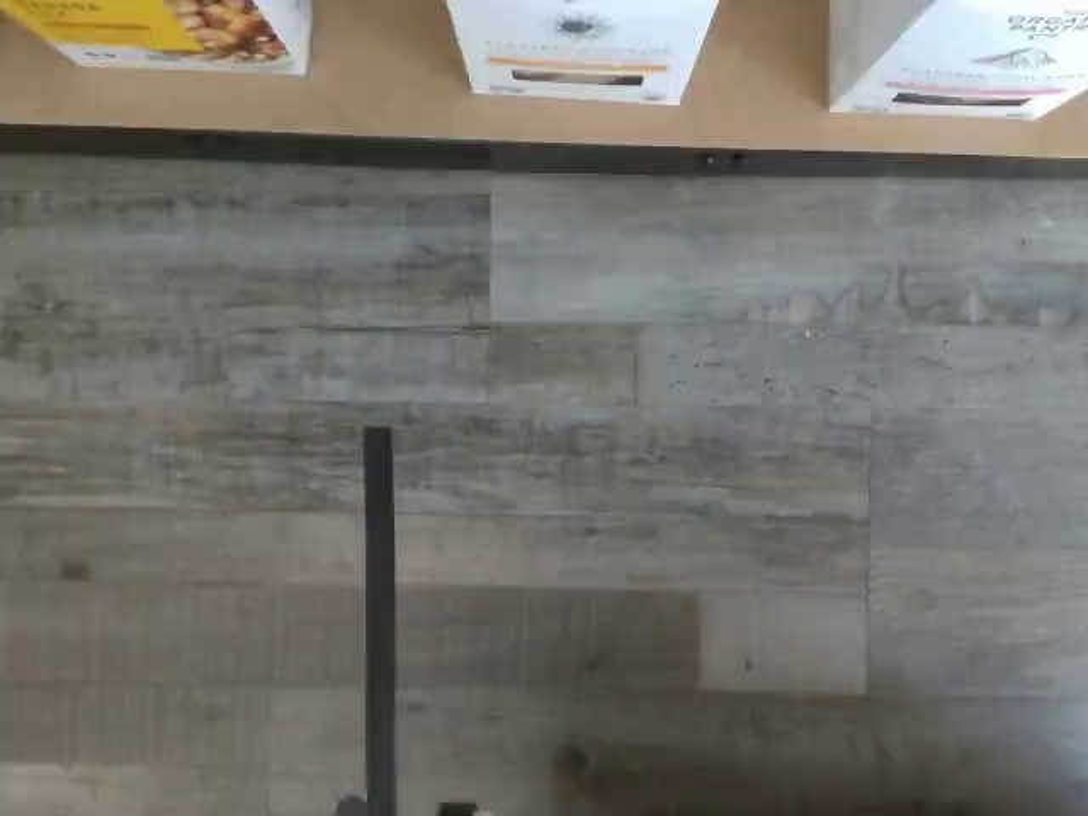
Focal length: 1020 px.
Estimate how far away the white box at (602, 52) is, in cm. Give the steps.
Real span ≈ 11.9 cm
Opposite edges: (461, 52), (699, 52)
Span in the image = 699 − 461 = 238 px
Distance = focal length × real span ÷ span in the image = 1020 × 11.9 ÷ 238 = 51.0 cm
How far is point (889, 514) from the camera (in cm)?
66.2
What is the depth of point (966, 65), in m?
0.49
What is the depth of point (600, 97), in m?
0.58
